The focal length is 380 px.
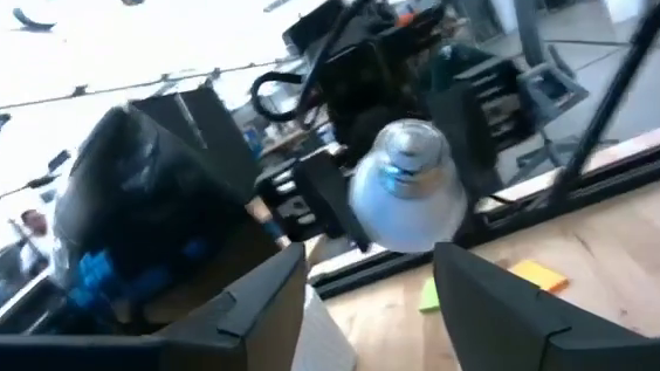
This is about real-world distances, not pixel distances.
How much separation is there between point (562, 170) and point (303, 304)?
1.874 feet

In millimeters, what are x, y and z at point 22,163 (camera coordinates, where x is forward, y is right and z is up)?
(3413, -2725, 197)

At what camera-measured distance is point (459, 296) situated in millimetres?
87

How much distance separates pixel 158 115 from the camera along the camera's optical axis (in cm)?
232.7

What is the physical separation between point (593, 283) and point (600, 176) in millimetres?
228

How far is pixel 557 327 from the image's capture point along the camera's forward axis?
0.059 m

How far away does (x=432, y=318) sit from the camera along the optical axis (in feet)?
1.680

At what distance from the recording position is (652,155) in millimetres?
543

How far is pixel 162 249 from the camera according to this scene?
0.198m

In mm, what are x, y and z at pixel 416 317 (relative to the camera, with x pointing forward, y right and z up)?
(534, 123, -189)

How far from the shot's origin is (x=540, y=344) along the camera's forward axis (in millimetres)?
59

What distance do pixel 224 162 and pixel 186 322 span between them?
275.9 cm

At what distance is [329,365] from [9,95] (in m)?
3.886

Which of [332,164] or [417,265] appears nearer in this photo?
[332,164]

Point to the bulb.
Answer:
(408, 200)

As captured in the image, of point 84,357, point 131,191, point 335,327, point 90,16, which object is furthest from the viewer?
point 90,16

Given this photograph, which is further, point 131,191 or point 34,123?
point 34,123

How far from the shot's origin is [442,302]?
97 millimetres
